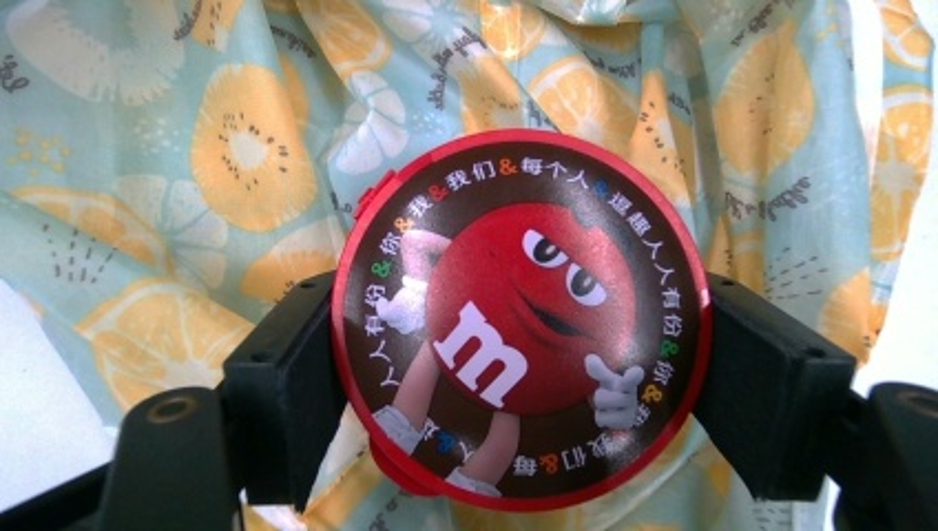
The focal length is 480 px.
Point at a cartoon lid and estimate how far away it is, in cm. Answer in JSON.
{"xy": [523, 302], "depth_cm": 8.1}
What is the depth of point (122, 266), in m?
0.111
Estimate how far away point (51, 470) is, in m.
0.153
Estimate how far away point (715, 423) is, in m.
0.084
